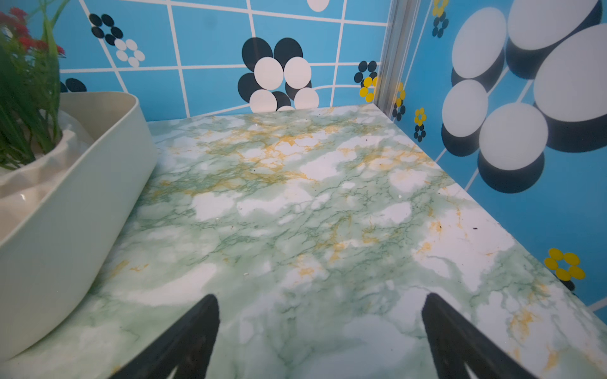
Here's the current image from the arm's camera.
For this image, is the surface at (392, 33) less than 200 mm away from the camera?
Nope.
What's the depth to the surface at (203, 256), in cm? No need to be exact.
Roughly 19 cm.
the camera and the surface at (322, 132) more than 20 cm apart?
Yep.
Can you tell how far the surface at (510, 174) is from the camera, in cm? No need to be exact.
It's roughly 28 cm from the lens.
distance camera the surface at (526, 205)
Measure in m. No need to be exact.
Somewhere near 0.26 m.
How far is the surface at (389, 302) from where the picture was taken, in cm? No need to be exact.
Somewhere near 17 cm.
